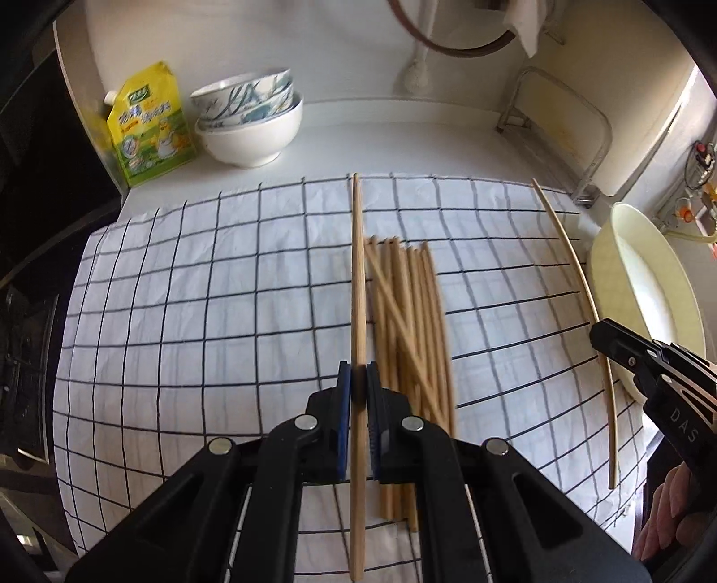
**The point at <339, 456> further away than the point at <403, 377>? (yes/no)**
No

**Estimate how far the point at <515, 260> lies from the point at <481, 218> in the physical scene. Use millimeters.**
62mm

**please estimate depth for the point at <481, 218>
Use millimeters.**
Depth: 278mm.

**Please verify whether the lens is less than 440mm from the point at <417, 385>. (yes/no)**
Yes

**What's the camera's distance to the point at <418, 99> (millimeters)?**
The point at <418, 99> sits about 353mm away.

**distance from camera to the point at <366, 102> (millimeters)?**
The camera is 342mm from the point at <366, 102>.

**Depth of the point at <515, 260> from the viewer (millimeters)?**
It's about 256mm away.

